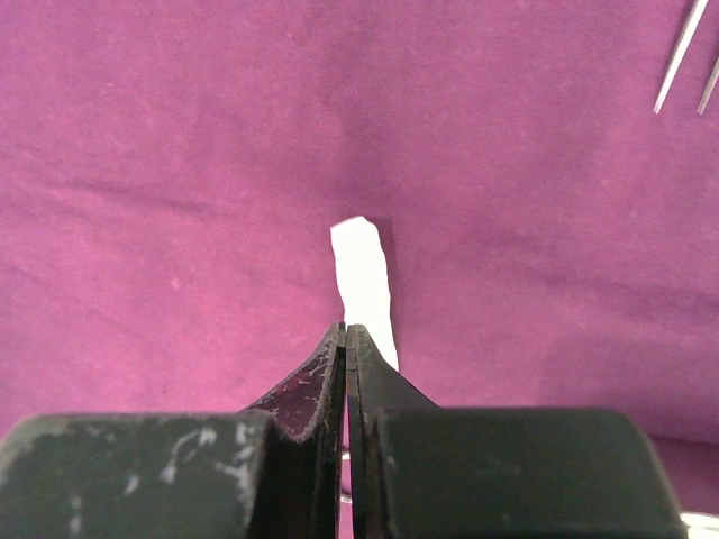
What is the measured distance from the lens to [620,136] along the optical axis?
136 millimetres

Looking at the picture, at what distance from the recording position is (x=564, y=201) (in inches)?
5.71

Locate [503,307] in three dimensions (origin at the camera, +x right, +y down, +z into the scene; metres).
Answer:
(0.053, 0.012, 0.161)

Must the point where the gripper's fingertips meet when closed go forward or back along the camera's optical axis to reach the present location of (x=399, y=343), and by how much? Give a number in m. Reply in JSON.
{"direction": "forward", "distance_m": 0.025}

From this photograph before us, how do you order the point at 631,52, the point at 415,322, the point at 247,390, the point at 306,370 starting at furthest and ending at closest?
the point at 247,390 > the point at 415,322 > the point at 631,52 > the point at 306,370

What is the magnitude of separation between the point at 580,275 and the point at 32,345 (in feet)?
0.784

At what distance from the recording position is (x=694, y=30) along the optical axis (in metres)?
0.123

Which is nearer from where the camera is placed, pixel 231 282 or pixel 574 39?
pixel 574 39

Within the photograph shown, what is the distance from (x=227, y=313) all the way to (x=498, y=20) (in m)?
0.142

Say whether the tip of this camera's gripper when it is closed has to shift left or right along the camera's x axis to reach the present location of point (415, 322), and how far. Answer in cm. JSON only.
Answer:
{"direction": "right", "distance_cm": 2.5}

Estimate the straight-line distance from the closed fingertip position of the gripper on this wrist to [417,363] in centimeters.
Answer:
4.1

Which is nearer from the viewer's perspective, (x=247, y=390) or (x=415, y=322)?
(x=415, y=322)

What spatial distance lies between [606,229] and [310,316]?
0.363ft

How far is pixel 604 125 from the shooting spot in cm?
13.5

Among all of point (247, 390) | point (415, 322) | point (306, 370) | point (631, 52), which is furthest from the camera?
point (247, 390)

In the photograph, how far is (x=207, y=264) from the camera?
0.175m

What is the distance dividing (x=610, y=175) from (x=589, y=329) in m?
0.055

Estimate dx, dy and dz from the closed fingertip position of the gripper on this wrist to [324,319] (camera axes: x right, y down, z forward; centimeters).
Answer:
(-1.0, -0.2, 2.6)

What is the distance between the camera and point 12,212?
180mm

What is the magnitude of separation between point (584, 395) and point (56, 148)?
225 millimetres

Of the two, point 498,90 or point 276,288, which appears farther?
point 276,288

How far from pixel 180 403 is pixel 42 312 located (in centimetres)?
7.4

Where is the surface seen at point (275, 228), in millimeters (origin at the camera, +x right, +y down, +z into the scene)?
(-31, -17, 165)

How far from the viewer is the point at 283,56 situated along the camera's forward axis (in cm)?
14.3

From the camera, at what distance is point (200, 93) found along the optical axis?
0.152 m

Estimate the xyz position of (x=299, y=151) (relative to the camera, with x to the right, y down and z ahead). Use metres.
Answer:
(-0.021, -0.043, 0.153)

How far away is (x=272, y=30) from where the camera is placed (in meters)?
0.141
